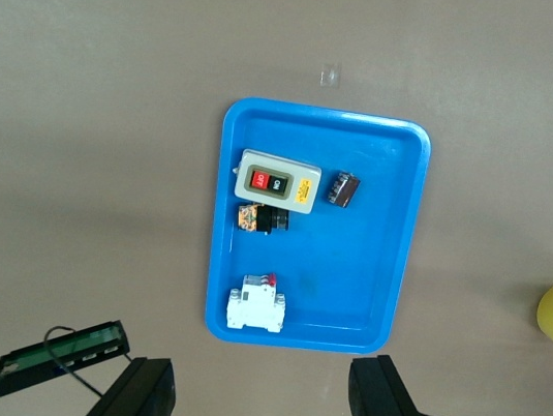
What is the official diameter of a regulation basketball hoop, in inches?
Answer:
18 inches
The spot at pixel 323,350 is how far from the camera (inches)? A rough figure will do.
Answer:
23
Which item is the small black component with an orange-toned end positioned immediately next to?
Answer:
The grey box with two buttons
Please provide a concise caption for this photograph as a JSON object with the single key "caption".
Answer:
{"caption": "Several electrical components lie in a blue tray on a plain greyish surface."}
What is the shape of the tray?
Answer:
The tray is rectangular with rounded corners.
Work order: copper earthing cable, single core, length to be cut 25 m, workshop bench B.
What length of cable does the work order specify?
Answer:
25 m
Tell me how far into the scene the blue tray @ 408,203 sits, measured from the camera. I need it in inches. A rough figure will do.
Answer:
21
